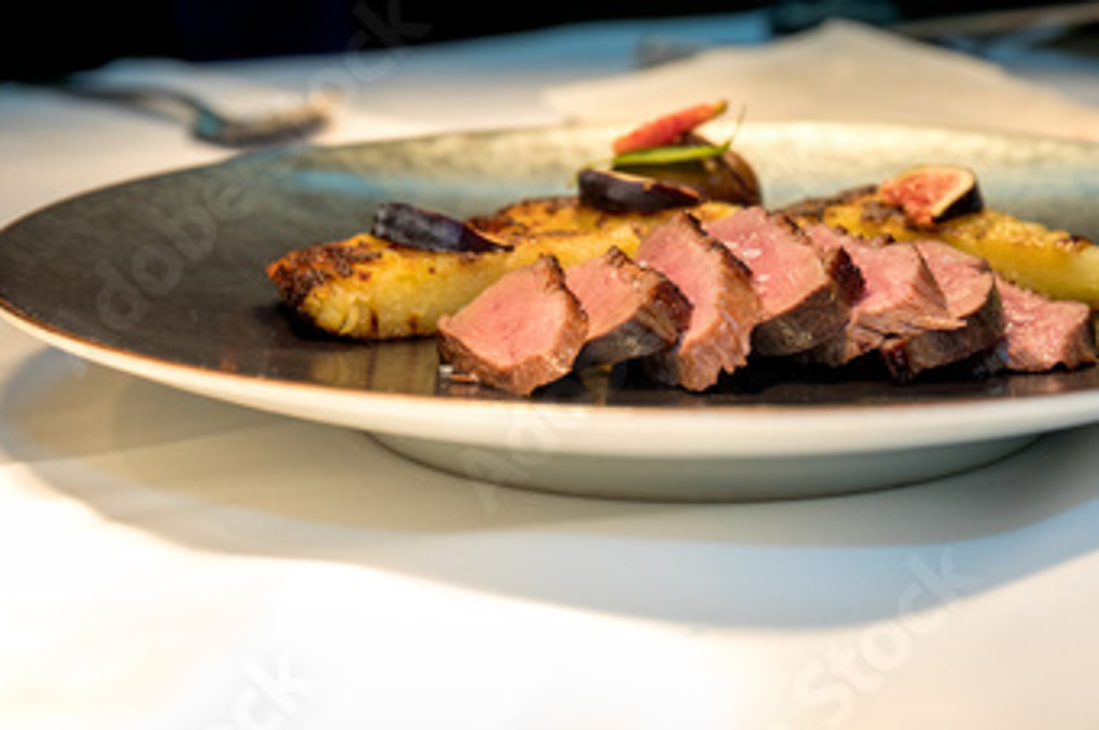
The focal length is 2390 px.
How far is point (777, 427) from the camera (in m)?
0.38
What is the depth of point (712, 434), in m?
0.38
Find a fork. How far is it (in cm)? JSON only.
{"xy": [211, 101], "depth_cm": 72.7}
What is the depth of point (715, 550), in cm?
39.9
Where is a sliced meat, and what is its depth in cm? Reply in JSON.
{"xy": [706, 298], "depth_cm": 41.4}
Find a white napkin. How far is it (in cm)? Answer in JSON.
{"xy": [861, 92], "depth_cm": 66.7}
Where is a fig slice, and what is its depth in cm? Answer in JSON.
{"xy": [428, 230], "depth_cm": 45.6}
